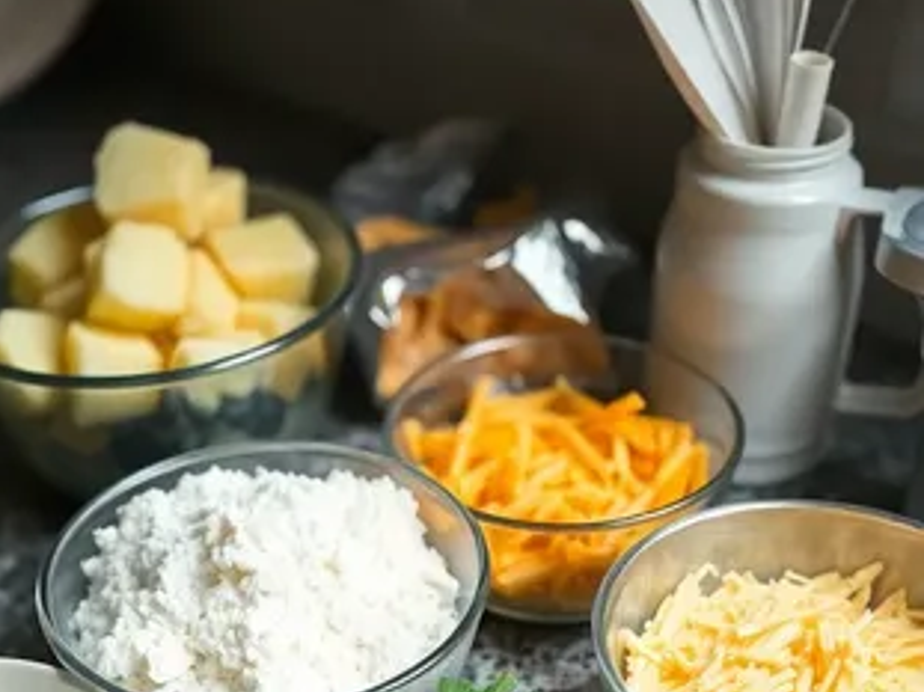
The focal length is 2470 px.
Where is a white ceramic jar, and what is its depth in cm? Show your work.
Location: (770, 286)
Edges: (759, 147), (782, 479)
Size in pixels = √((782 − 759)² + (479 − 147)²) = 333 px
Physical size ≈ 11.6 cm
Depth = focal length × physical size / size in pixels = 2470 × 11.6 / 333 = 86.0 cm
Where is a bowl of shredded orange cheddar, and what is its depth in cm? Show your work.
Location: (565, 458)
Edges: (390, 446), (738, 458)
Size in pixels = √((738 − 390)² + (458 − 446)²) = 348 px
Physical size ≈ 12.4 cm
Depth = focal length × physical size / size in pixels = 2470 × 12.4 / 348 = 88.0 cm
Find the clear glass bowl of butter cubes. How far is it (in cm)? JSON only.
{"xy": [150, 313], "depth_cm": 88.0}
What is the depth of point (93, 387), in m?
0.866
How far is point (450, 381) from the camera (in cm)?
93.0
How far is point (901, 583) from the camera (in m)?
0.812
